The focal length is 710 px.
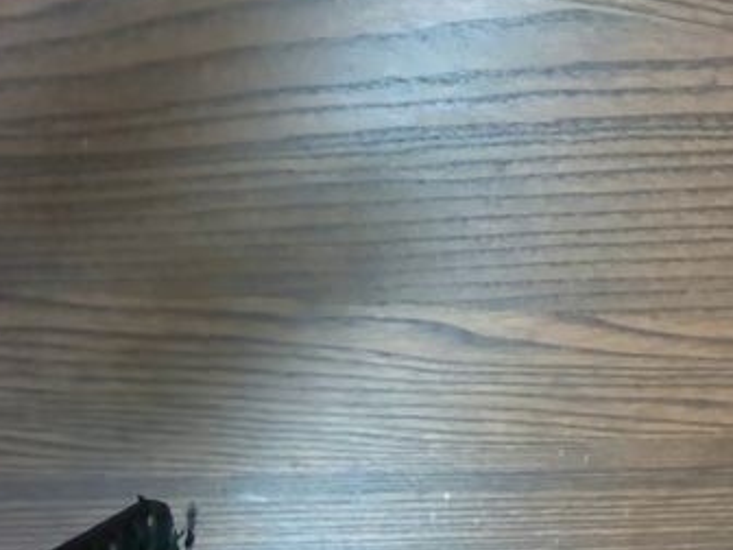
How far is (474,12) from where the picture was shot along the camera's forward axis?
257 mm

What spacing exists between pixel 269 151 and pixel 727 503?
0.27 m

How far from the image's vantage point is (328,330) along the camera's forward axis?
0.28 metres

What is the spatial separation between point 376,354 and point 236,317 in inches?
2.15

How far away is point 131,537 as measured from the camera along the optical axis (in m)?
0.09

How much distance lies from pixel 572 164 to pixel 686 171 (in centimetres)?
5.1

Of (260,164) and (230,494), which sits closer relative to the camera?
(260,164)

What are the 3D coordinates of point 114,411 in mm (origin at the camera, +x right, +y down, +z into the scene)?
(-91, 51, 281)

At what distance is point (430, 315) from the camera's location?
0.929ft

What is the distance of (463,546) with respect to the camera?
31.0 centimetres

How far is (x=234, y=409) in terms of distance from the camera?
0.28m

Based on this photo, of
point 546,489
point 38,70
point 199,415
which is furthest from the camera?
point 546,489

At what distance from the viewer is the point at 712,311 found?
294 mm

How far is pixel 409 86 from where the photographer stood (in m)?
0.26

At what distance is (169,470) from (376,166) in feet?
0.46

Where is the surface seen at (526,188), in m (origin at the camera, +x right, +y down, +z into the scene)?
(0.063, -0.034, 0.274)

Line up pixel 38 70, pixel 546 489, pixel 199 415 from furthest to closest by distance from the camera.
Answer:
1. pixel 546 489
2. pixel 199 415
3. pixel 38 70

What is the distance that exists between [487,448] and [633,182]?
128 millimetres

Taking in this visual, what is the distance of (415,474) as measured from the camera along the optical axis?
0.30 m

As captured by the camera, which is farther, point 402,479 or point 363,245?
point 402,479

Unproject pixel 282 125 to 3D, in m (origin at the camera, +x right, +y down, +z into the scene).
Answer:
(-0.028, -0.053, 0.261)

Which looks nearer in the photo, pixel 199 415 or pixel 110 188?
pixel 110 188

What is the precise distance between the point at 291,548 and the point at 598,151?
20.7 centimetres
